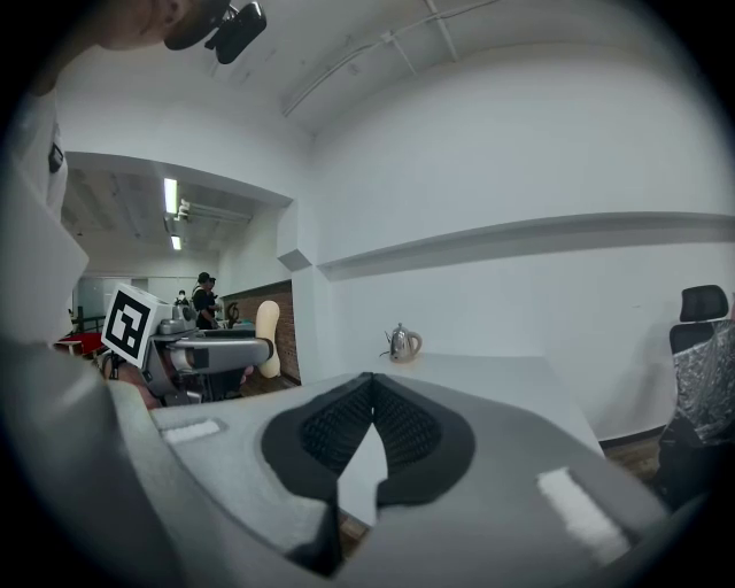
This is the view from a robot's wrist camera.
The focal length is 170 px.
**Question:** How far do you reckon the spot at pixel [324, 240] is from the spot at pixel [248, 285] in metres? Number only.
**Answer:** 2.27

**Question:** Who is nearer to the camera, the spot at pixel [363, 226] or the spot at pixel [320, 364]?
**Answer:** spot at pixel [363, 226]

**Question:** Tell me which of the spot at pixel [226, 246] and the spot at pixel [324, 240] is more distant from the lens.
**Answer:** spot at pixel [226, 246]

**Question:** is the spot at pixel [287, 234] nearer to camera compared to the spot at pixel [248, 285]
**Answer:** Yep.

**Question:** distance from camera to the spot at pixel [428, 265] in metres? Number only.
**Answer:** 1.05

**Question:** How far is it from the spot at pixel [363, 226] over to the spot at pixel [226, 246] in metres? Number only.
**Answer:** 5.08

